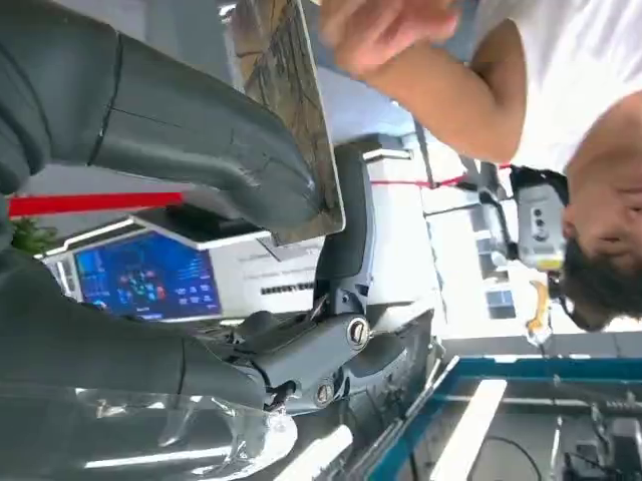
Would the spot at pixel (247,306) be more than 4 m from the camera in this shot?
yes
Is the distance from the camera to the spot at pixel (61,270) greater than the distance to the spot at pixel (505,200)?
yes
Camera-to-spot at pixel (64,274) range? Answer in meters.
9.12 m
distance camera the spot at pixel (615,382)
Answer in meters.
3.51 m
How far is the spot at pixel (517,203) from me, looking through this camera? Answer in meters.
1.85 m
Distance of the spot at pixel (61,270) relative to the spot at pixel (64,274)? Answer in meters.
0.11 m
